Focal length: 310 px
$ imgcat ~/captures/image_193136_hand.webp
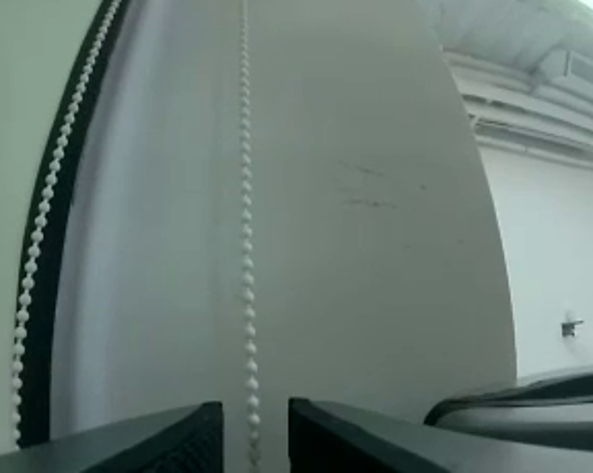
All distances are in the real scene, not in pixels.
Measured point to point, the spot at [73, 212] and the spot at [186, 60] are 112 mm apart.
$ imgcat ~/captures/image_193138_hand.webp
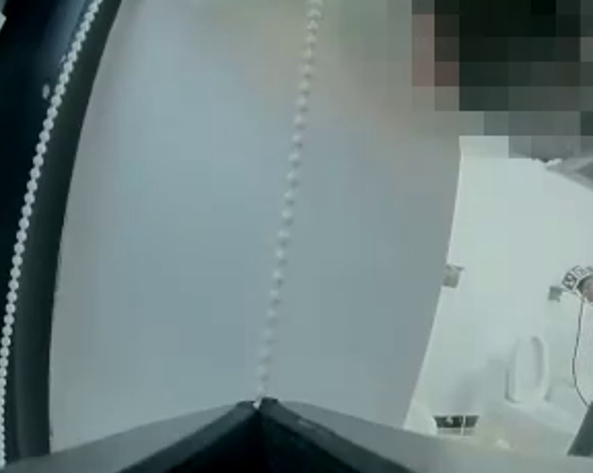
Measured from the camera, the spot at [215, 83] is 164 mm away.
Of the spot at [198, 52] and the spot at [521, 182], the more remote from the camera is the spot at [521, 182].
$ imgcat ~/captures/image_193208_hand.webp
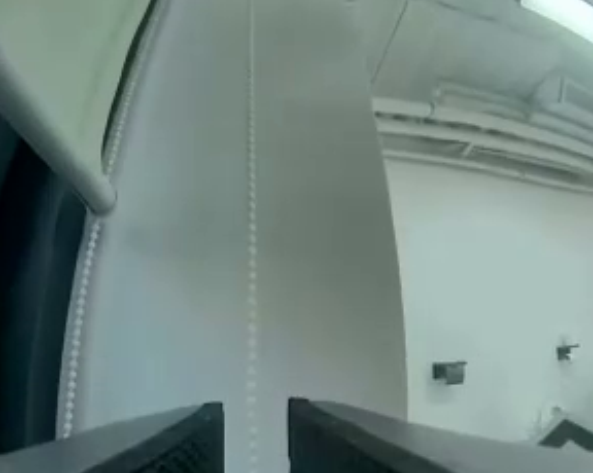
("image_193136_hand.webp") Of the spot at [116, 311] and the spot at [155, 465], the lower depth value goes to the spot at [155, 465].
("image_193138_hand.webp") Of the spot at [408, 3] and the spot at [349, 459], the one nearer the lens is the spot at [349, 459].
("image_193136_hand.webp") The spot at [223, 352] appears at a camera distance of 122 mm.
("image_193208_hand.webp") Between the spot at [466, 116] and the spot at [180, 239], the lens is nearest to the spot at [180, 239].
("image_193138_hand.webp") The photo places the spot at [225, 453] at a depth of 78 mm.
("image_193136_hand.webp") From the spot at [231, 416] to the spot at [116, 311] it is 68 mm.
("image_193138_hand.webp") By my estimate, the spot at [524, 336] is 1811 mm from the camera.
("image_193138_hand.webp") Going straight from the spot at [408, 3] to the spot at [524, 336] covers 2307 mm.
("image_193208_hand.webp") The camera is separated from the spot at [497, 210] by 2161 mm.
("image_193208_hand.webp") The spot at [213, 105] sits 261 mm from the camera.
